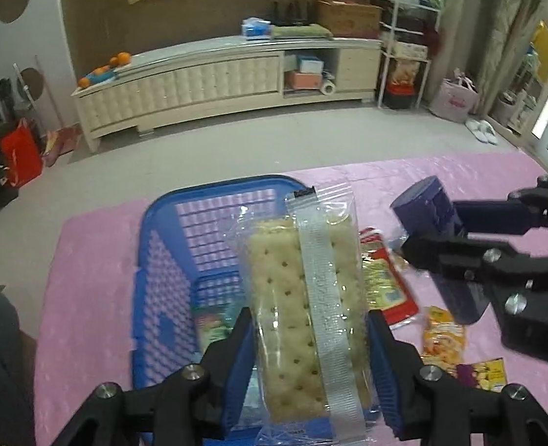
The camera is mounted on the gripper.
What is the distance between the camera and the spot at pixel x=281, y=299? 0.1 metres
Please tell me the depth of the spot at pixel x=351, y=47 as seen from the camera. 1.4 metres
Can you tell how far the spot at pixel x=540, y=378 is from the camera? 0.2 metres
